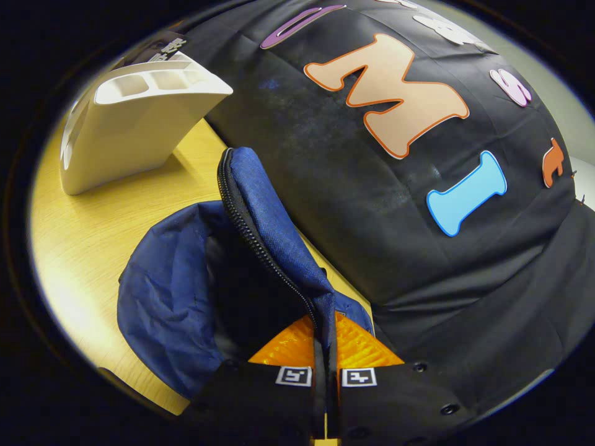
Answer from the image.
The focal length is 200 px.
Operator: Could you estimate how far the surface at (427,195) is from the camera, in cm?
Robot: Approximately 42.9 cm
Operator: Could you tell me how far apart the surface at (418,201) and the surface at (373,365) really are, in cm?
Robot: Approximately 49.1 cm
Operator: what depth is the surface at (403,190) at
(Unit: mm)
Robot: Approximately 445 mm
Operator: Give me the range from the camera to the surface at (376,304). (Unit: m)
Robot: Approximately 0.593 m
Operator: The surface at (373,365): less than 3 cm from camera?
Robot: No
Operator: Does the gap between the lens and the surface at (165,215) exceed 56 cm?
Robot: No
